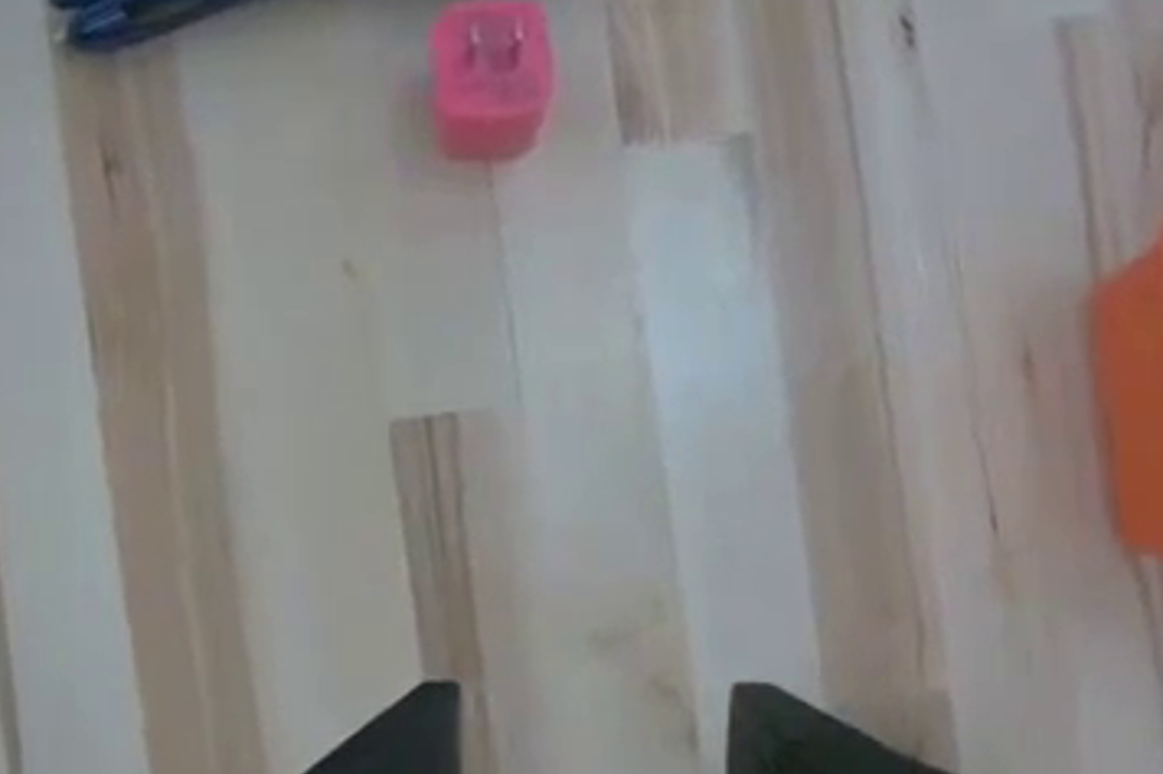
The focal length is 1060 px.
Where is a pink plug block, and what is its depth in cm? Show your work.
Pixel: (498, 63)
Endpoints: (436, 78), (553, 78)
Size in pixels = 553 - 436 = 117 px
Real size ≈ 3.4 cm
Depth = focal length × real size / size in pixels = 1060 × 3.4 / 117 = 30.8 cm
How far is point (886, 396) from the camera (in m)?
0.35
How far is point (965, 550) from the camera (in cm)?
35.8
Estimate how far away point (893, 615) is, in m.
0.36
